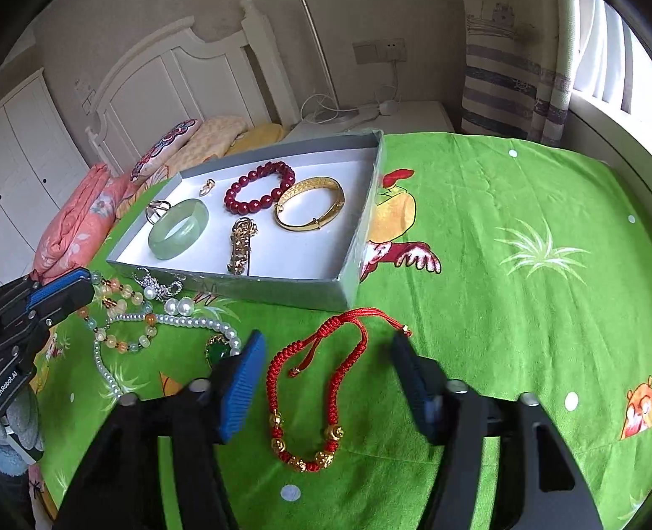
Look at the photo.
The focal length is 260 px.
What's the depth to pixel <335, 485>? Answer in inches. Just the number.
=> 3.4
Work out which of pixel <171, 254> and pixel <453, 408> is closer to the camera.
=> pixel <453, 408>
Quick one: pixel <355, 124> or pixel <492, 198>, which is farther out from the camera?
=> pixel <355, 124>
how far away is pixel <453, 408> from pixel <335, 485>
Answer in inches. Just the number.
=> 2.7
How far is it from pixel <470, 328> over to pixel <355, 124>? Answer in inches. Just the number.
=> 28.5
